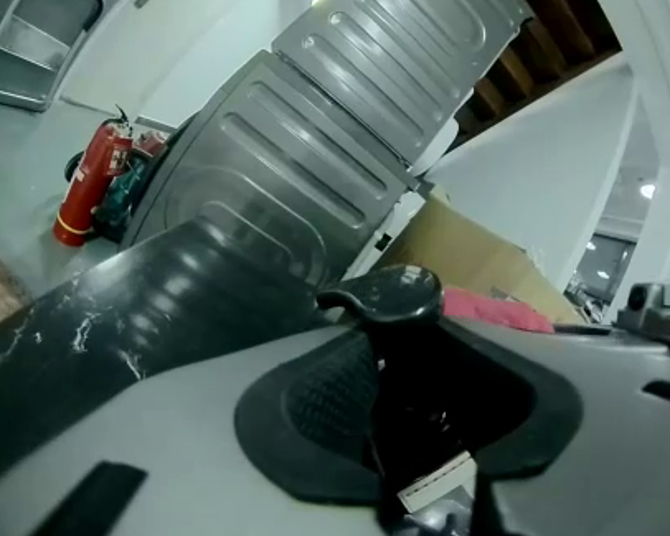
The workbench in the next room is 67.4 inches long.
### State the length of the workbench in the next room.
The workbench in the next room is 67.4 inches long.

### What's the distance to the surface at 618,294 from the camera position? In inches, please. No need to be exact. Just the number.
39

### In terms of depth, which comes first from the camera: the surface at 274,84 or the surface at 479,99?
surface at 274,84

### Depth to the spot near 492,309, please. In inches, please. No need to be exact. Just the number.
5

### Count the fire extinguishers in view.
One fire extinguisher

### Give me the direct distance from the spot near 492,309 to the surface at 274,84. In inches, please. No need to be exact. Just the number.
24

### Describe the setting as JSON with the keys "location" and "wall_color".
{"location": "indoors", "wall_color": "white"}

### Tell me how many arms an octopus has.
An octopus has eight arms.

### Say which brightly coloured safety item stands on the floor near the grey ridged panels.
The red fire extinguisher

